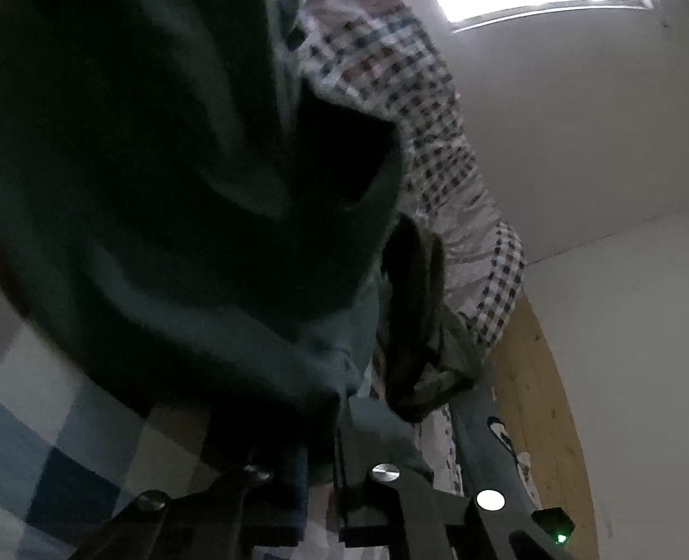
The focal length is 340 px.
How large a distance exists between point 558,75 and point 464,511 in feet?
5.123

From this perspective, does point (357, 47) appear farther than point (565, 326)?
No

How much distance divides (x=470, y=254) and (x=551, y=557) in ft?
3.052

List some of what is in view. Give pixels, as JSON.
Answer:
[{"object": "dark teal garment", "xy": [169, 185]}]

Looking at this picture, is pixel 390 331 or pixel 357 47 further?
pixel 357 47

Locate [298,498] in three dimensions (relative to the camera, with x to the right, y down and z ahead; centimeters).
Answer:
(-1.0, 5.2, 6.9)

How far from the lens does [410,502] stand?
0.203 ft

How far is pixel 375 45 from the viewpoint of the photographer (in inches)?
24.13

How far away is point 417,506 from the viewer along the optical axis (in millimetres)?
61

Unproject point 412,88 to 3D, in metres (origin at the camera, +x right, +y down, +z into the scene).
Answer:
(0.173, -0.474, 0.728)

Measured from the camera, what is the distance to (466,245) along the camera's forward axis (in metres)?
0.920

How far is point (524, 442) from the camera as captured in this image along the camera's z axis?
3.093ft

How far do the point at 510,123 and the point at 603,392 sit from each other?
1099 millimetres

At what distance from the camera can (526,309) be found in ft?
4.443

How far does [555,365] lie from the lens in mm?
1109

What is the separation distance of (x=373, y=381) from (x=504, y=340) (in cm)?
114.0

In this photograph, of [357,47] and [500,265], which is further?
[500,265]

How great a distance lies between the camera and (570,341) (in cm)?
117.1
